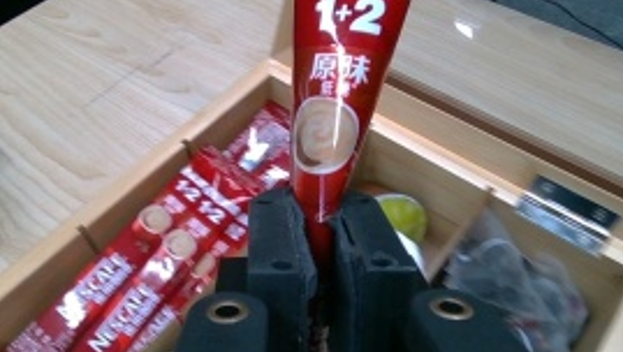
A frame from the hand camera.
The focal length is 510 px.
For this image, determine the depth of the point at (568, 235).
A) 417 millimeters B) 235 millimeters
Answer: B)
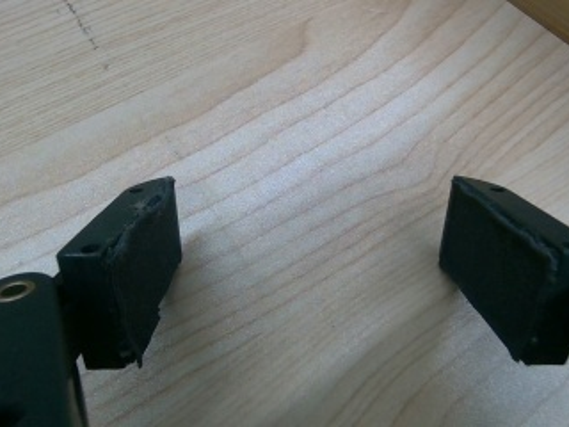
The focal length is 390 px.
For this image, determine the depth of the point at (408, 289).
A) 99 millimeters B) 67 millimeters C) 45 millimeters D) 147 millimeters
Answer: A)
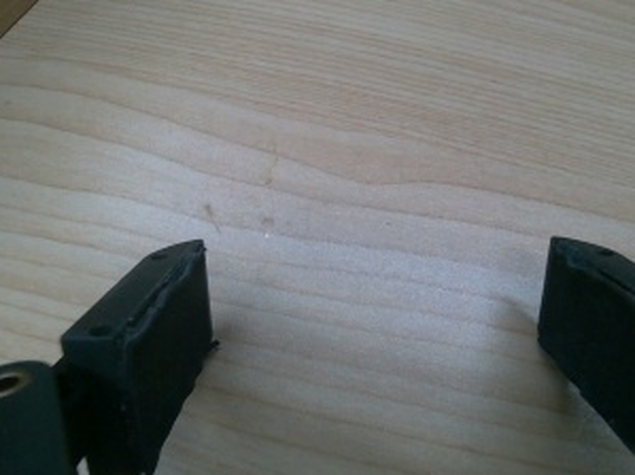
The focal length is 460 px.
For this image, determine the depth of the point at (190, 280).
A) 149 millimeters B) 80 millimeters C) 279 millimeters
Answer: B)
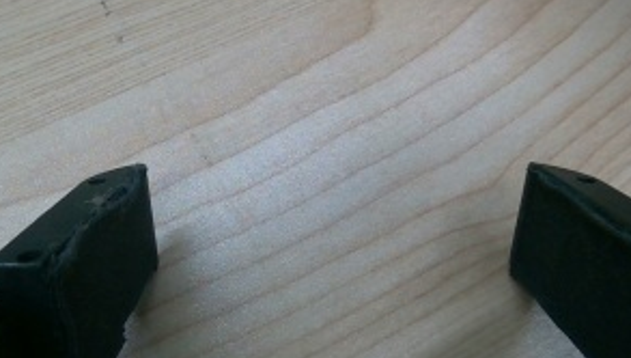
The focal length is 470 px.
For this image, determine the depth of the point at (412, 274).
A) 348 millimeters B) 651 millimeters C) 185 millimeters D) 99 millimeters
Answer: D)
